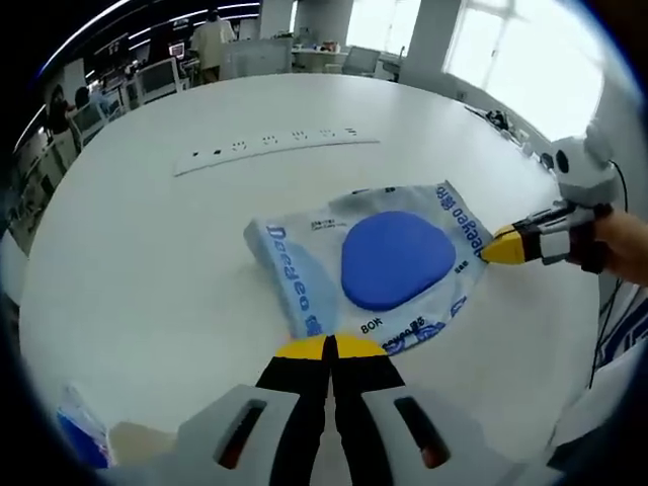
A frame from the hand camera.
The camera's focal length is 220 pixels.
[request] Estimate how far from the lens the point at (487, 305) is. Report lengths in m. Roughly is fine. Just the number.
[reply] 0.15
[request] i need the depth for the point at (315, 229)
Report lengths in m. Roughly is fine. Just the number.
[reply] 0.16
[request] How far is the point at (457, 357) from where the picture was taken (m)? Roughly is fine. Just the number.
[reply] 0.12
[request] From where this photo was taken, how far away is the point at (265, 119) (m)? Roughly is fine. Just the number.
[reply] 0.30
[request] Less than 0.04 m between the lens and the point at (180, 374)? True or false?
[reply] False.
[request] Tell me the distance from the viewpoint to the point at (431, 72). Report lengths in m. Roughly is fine. Just the number.
[reply] 1.00
[request] Depth of the point at (346, 285) from the viewer (m)? Roughly is fine. Just the number.
[reply] 0.14
